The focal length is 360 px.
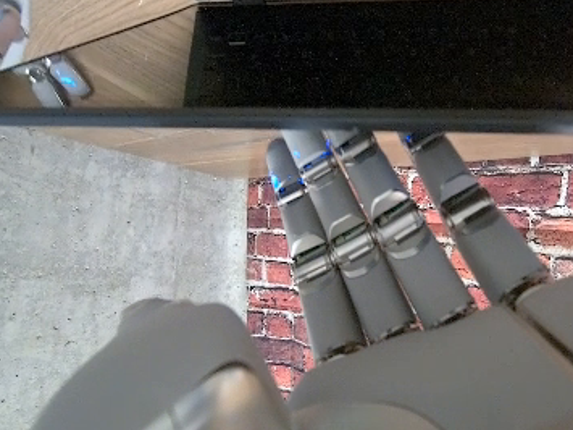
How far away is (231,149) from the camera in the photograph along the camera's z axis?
80.2 centimetres

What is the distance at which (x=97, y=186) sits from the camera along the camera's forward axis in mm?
911

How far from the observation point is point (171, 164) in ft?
3.38

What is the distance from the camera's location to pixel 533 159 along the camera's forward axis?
580 millimetres

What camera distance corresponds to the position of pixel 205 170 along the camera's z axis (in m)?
1.07

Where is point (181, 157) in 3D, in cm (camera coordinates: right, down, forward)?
(-24.3, -12.4, 94.2)

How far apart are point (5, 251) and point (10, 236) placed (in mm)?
27

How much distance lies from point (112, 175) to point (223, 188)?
29.5 cm

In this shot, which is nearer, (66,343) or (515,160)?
(515,160)

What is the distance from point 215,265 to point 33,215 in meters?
0.44

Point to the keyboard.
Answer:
(407, 46)

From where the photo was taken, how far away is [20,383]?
806 mm

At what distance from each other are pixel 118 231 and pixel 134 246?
49 mm

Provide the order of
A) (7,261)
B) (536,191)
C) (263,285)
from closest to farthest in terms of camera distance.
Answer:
(536,191) → (7,261) → (263,285)

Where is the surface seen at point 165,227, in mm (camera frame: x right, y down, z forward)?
(-308, 33, 1021)

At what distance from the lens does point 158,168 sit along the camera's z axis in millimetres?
1009

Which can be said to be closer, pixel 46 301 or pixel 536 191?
pixel 536 191

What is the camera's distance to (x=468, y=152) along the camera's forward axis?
61.1 cm
